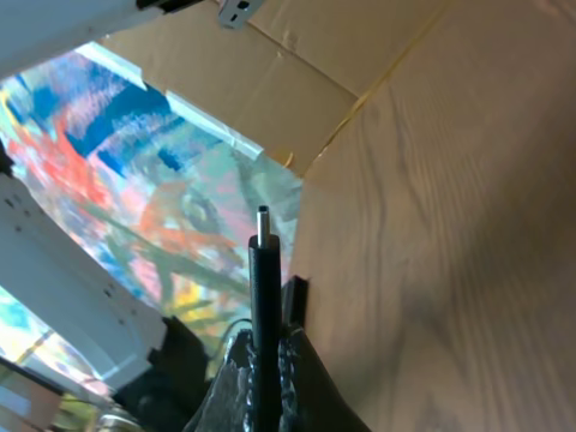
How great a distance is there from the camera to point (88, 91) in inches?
33.27

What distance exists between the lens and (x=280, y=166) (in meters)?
0.88

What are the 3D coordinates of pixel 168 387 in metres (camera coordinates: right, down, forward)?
(-0.105, 0.150, 0.333)

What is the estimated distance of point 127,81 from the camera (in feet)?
2.68

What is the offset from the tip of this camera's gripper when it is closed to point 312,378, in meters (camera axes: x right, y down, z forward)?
(0.012, -0.006, -0.025)

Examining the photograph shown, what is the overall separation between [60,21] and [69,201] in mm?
976

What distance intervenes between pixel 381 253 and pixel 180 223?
0.72 m

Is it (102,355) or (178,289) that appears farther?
(178,289)

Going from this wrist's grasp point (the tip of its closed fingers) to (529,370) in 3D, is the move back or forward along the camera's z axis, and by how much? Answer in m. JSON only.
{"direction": "forward", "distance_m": 0.127}

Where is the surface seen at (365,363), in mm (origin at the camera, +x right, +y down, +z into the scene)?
(66, 128, 345)

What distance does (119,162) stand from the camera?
37.05 inches

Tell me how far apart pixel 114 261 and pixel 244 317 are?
1.436 ft

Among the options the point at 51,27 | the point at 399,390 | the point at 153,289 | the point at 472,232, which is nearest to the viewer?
the point at 51,27

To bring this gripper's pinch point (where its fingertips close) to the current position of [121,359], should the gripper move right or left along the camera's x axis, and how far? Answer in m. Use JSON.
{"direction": "left", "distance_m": 0.133}

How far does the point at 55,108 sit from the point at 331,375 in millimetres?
882

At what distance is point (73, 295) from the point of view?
29.9cm

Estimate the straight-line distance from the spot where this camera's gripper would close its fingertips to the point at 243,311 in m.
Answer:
1.13

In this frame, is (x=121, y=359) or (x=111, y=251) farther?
(x=111, y=251)

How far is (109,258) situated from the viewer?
45.72 inches

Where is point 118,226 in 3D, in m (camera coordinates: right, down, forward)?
(-0.485, 0.029, 1.073)

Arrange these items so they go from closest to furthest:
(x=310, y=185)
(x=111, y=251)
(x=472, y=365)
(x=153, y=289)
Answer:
(x=472, y=365), (x=310, y=185), (x=111, y=251), (x=153, y=289)

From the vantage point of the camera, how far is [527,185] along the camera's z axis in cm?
29.3

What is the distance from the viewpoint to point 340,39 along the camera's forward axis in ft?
2.26

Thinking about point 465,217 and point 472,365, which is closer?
point 472,365

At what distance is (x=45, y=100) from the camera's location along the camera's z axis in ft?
2.87

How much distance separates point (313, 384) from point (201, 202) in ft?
3.06
